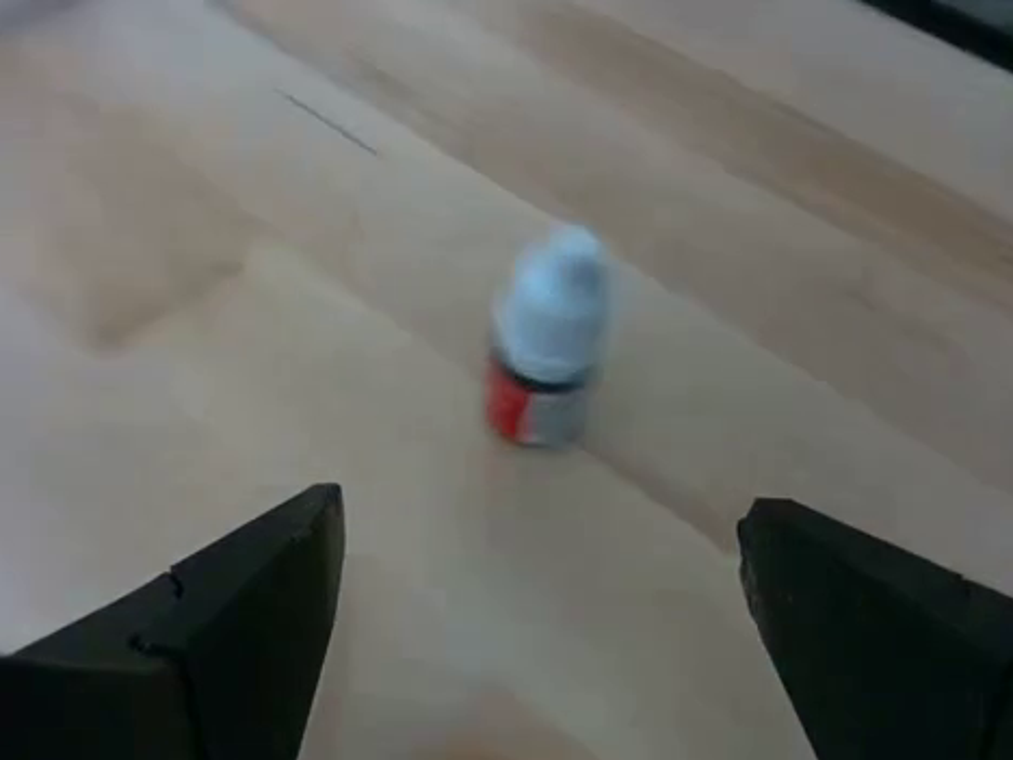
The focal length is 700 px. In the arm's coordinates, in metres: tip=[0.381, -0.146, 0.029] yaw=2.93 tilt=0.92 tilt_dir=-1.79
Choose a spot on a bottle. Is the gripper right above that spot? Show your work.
Bottle: at (546, 341)
Where the gripper would land: (542, 557)
Gap right in the picture ≈ -0.001 m
Gap up in the picture ≈ 0.020 m
Picture right, in the arm's axes = (cos(yaw), sin(yaw)) = (cos(2.93), sin(2.93)) = (-0.978, 0.210)
Picture up, in the arm's axes = (-sin(yaw), cos(yaw)) = (-0.210, -0.978)
Move = gap right × picture right + gap up × picture up = -0.001 × (-0.978, 0.210) + 0.020 × (-0.210, -0.978) = (-0.003, -0.020) m
Goal = tip + move = (0.381, -0.146) + (-0.003, -0.020) = (0.378, -0.166) m
Distance to move = √((-0.003)² + (-0.020)²) = 0.02022 m
Lined up (within 0.02 m)? 0.02022 ≥ 0.02, so no
